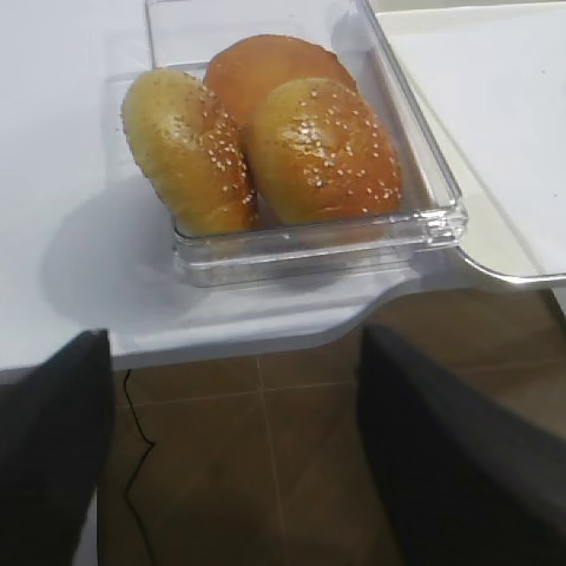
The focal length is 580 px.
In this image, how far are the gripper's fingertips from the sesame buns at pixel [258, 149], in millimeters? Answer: 149 mm
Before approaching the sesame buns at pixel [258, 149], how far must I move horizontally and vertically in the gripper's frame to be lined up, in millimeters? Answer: 13 mm right, 22 mm up
